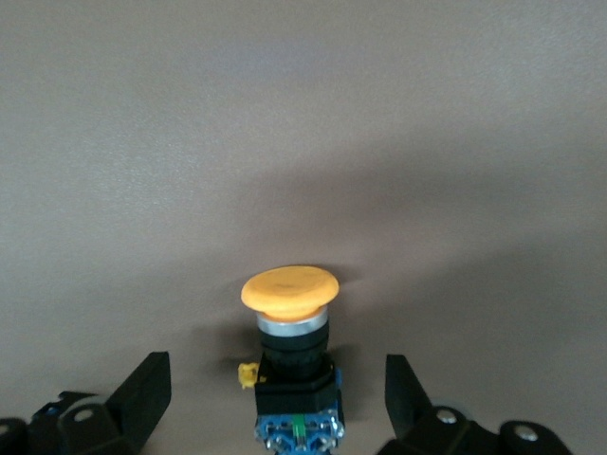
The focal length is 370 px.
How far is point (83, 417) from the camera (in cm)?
10.3
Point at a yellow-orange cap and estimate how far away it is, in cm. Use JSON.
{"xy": [289, 293], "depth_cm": 14.1}
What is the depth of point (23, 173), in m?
0.163
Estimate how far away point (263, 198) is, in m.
0.161
